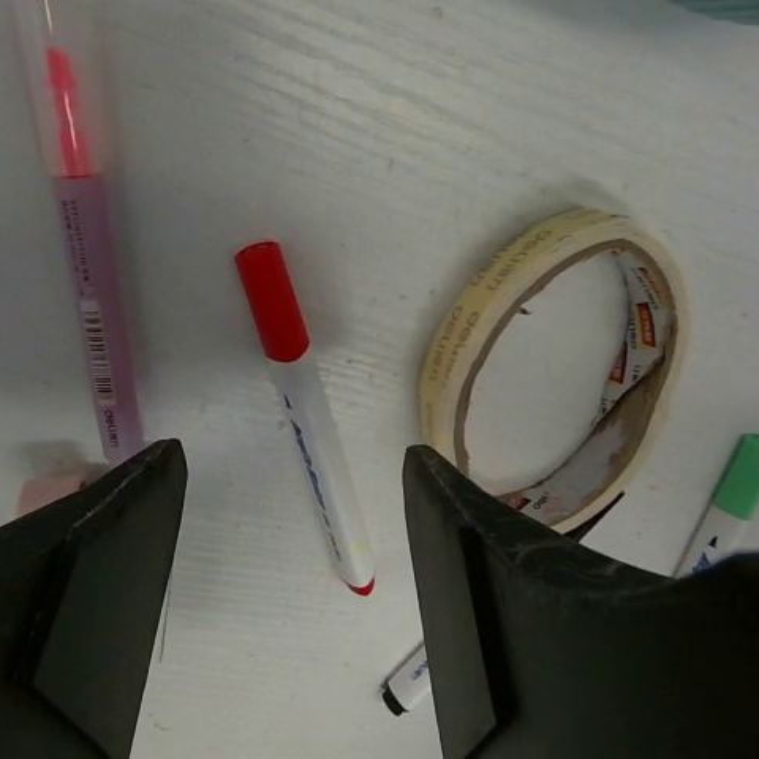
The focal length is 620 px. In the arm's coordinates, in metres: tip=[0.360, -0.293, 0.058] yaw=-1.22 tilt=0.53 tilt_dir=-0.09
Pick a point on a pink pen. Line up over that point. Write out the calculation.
Pink pen: at (57, 27)
Going straight down, the gripper lands at: (267, 393)
Error right in the picture ≈ -0.043 m
Error up in the picture ≈ 0.094 m
Picture right, in the arm's axes = (cos(yaw), sin(yaw)) = (cos(-1.22), sin(-1.22)) = (0.344, -0.939)
Picture up, in the arm's axes = (-sin(yaw), cos(yaw)) = (0.939, 0.344)
Move = error right × picture right + error up × picture up = -0.043 × (0.344, -0.939) + 0.094 × (0.939, 0.344) = (0.073, 0.073) m
New position = tip + move = (0.360, -0.293) + (0.073, 0.073) = (0.433, -0.220) m
Distance to move = √(0.073² + 0.073²) = 0.103 m
Lined up to begin with (within 0.02 m)? 0.103 ≥ 0.02, so no
